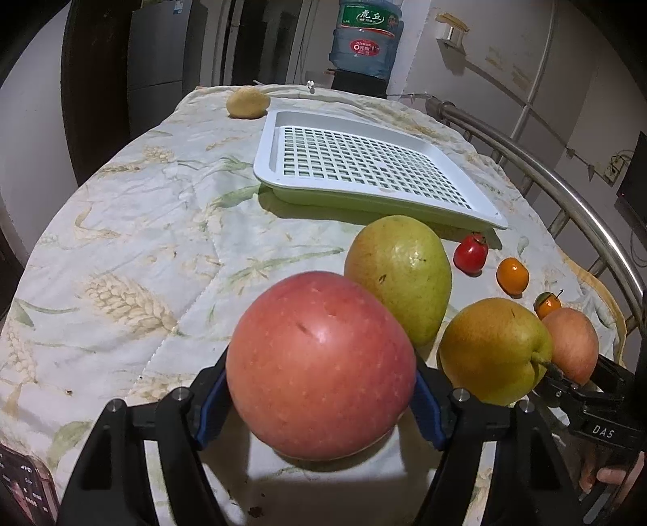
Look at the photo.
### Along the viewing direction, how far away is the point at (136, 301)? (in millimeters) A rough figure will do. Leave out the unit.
124

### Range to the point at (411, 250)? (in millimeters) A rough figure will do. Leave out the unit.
122

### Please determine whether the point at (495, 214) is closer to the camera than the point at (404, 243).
No.

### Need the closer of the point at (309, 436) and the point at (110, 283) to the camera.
point at (309, 436)

